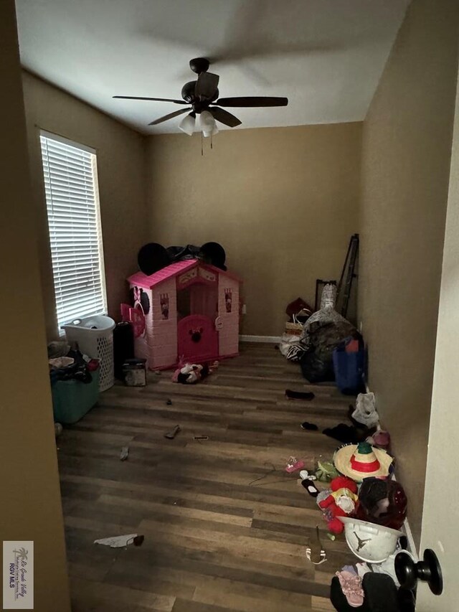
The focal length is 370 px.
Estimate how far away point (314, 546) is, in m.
1.573
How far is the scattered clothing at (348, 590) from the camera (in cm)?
138.4
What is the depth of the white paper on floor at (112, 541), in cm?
164.7
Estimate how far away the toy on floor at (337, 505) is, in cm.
178.3
